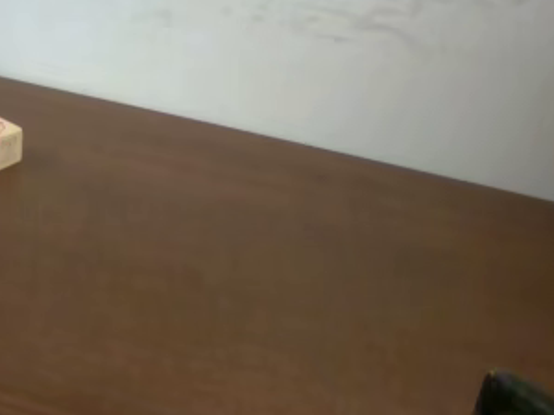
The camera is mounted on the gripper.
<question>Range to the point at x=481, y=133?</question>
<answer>648 mm.</answer>
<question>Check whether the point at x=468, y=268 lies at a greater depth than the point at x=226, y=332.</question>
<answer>Yes.</answer>
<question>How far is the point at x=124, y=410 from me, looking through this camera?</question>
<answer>299 mm.</answer>
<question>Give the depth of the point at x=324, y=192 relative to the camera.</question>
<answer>569 mm.</answer>
